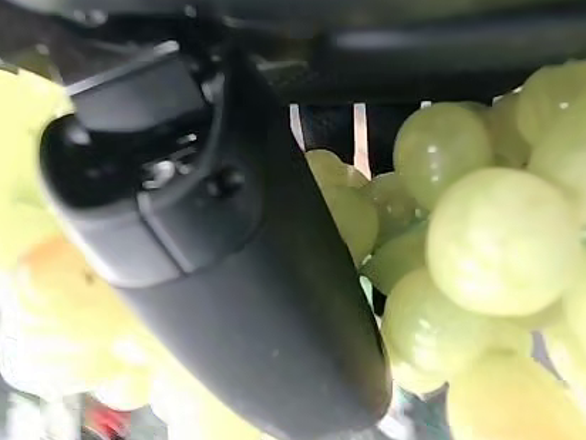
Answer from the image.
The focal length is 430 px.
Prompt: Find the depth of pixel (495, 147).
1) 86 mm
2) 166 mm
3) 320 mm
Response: 1)

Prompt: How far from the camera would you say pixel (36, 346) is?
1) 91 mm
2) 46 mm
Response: 1)

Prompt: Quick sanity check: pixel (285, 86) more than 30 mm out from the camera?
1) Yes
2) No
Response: 1)

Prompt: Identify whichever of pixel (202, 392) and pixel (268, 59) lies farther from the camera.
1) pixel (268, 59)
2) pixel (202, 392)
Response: 2)

